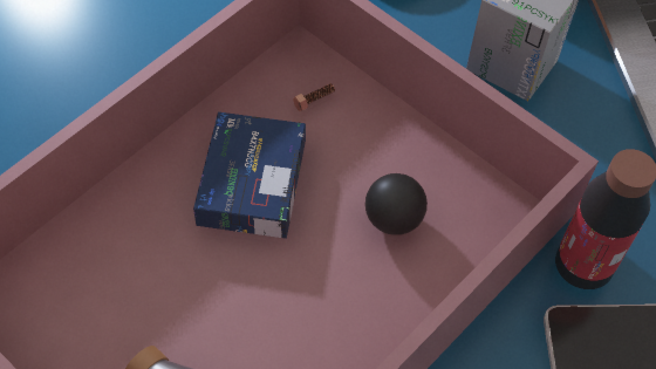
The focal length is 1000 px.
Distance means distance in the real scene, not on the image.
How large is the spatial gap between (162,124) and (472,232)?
0.865 feet

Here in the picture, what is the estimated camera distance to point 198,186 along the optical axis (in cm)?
79.4

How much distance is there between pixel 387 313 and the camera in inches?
29.07

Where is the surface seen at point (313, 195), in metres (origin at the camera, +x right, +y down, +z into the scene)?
(-0.012, 0.008, 0.793)

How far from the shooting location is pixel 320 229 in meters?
0.776

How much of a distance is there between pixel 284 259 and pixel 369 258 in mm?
65

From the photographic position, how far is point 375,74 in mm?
851

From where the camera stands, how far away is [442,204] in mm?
791

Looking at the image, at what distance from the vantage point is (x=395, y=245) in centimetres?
77.0

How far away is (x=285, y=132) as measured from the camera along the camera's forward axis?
792mm

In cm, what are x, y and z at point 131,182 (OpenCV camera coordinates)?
(-15.6, -0.2, 79.4)

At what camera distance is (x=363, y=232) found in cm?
77.5

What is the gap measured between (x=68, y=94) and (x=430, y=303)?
35.2cm

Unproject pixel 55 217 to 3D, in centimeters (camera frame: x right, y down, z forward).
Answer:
(-21.1, 2.5, 77.5)

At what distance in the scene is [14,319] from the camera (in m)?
0.727
